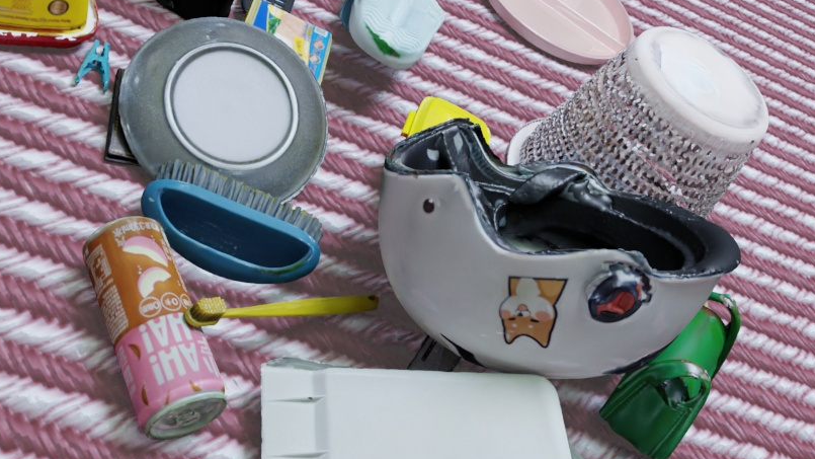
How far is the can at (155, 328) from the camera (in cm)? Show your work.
Edge pixels: (118, 219), (191, 433)
Physical span parallel to the image plane ≈ 15.4 cm
Apparent span = sqrt((191 - 118)^2 + (433 - 219)^2) = 226 px
Focal length ≈ 930 px
Distance from the camera = focal length * physical span / apparent span = 930 * 15.4 / 226 = 63.4 cm
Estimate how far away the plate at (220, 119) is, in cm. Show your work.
Edge pixels: (114, 107), (326, 107)
Physical span parallel to the image plane ≈ 17.7 cm
Apparent span = 326 - 114 = 212 px
Distance from the camera = focal length * physical span / apparent span = 930 * 17.7 / 212 = 77.6 cm
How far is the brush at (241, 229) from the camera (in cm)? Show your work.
Edge pixels: (144, 190), (316, 266)
Physical span parallel to the image plane ≈ 14.5 cm
Apparent span = sqrt((316 - 144)^2 + (266 - 190)^2) = 188 px
Distance from the camera = focal length * physical span / apparent span = 930 * 14.5 / 188 = 71.7 cm
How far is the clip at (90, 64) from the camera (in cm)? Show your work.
Edge pixels: (110, 44), (101, 87)
Physical span parallel to the image plane ≈ 3.8 cm
Apparent span = sqrt((110 - 101)^2 + (87 - 44)^2) = 44 px
Distance from the camera = focal length * physical span / apparent span = 930 * 3.8 / 44 = 80.3 cm
